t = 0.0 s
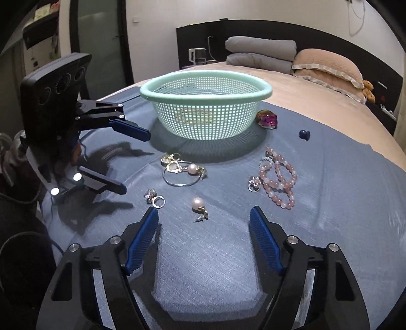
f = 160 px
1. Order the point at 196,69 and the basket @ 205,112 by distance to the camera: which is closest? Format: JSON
{"result": "basket @ 205,112"}
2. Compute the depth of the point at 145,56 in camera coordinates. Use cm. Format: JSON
{"result_cm": 151.1}
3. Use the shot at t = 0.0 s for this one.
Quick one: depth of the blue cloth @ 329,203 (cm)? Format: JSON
{"result_cm": 13.1}
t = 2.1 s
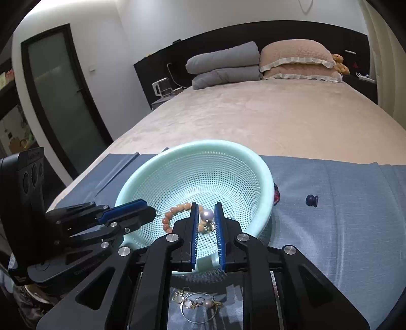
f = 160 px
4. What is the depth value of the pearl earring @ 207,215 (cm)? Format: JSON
{"result_cm": 12.0}
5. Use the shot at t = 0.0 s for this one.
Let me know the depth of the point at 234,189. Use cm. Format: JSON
{"result_cm": 16.0}
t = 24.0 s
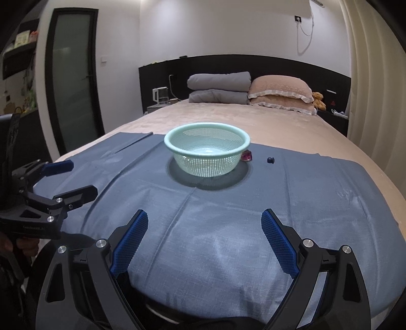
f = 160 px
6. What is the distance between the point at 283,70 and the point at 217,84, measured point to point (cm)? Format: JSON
{"result_cm": 82.9}
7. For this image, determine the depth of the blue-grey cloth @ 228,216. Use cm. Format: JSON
{"result_cm": 25.9}
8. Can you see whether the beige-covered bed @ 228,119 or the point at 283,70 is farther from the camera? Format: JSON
{"result": "point at 283,70"}
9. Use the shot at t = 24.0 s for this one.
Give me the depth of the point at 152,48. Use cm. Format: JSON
{"result_cm": 172.9}
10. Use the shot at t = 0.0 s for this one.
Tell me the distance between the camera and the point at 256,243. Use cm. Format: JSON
{"result_cm": 11.4}
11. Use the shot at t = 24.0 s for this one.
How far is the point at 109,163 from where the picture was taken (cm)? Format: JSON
{"result_cm": 42.9}
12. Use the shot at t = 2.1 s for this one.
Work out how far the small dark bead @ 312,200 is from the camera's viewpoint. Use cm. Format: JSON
{"result_cm": 18.8}
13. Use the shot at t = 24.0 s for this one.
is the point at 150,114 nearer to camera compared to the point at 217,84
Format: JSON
{"result": true}
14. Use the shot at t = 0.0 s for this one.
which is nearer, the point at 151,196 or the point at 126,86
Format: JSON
{"result": "point at 151,196"}
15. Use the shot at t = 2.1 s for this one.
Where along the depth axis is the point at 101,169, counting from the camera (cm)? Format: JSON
{"result_cm": 50.1}
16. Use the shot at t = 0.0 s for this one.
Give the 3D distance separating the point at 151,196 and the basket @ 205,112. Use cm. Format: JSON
{"result_cm": 10.8}
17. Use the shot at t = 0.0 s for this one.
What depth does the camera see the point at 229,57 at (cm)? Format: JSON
{"result_cm": 113.9}
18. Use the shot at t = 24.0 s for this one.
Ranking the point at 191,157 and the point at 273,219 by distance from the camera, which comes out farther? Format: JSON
{"result": "point at 191,157"}
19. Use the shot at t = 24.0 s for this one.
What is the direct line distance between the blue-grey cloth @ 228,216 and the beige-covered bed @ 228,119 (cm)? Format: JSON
{"result_cm": 66.9}
